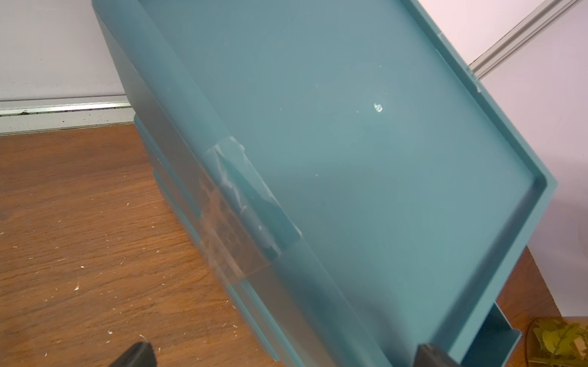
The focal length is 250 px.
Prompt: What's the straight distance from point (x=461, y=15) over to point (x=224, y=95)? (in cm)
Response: 49.6

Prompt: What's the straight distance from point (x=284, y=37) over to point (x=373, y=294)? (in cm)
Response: 12.1

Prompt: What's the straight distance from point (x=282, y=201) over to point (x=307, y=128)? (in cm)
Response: 3.6

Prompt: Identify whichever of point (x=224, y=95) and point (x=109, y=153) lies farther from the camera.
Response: point (x=109, y=153)

